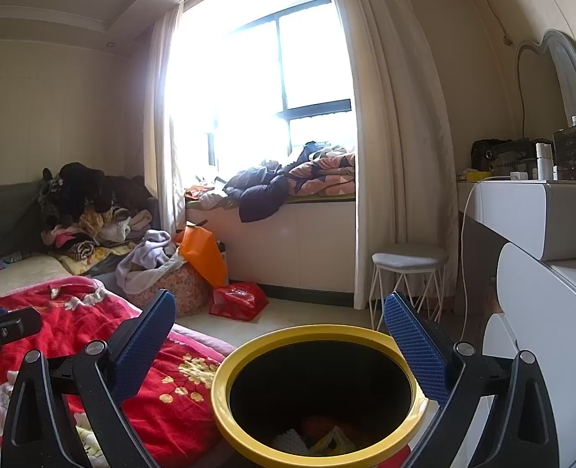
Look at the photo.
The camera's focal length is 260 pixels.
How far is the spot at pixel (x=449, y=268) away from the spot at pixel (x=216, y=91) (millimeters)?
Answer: 2725 millimeters
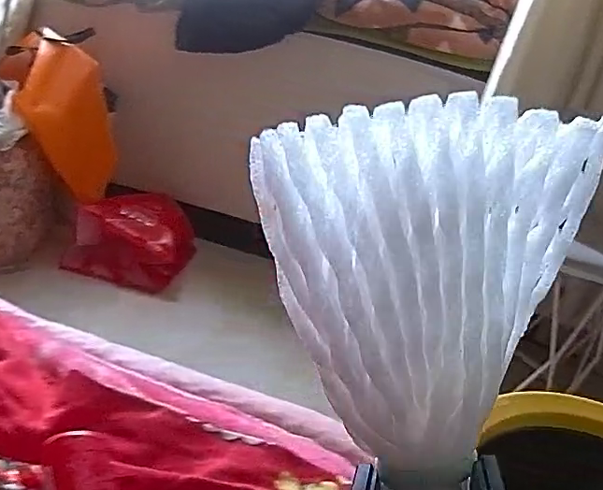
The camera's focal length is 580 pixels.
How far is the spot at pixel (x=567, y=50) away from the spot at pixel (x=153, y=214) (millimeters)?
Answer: 1096 millimeters
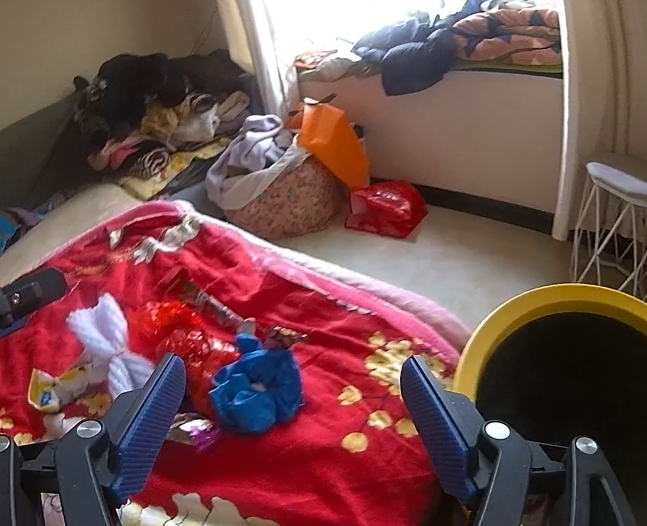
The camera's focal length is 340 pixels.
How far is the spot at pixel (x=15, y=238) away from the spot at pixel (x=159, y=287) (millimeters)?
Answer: 1367 millimeters
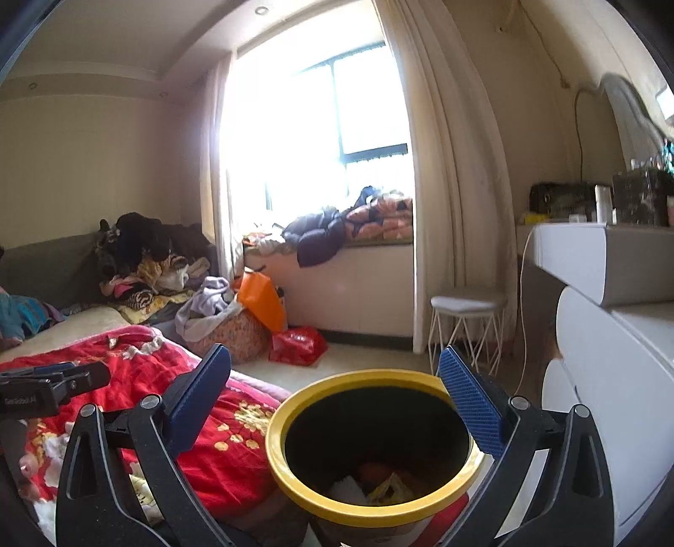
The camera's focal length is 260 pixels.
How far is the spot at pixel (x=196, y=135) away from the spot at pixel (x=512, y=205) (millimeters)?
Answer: 2874 millimeters
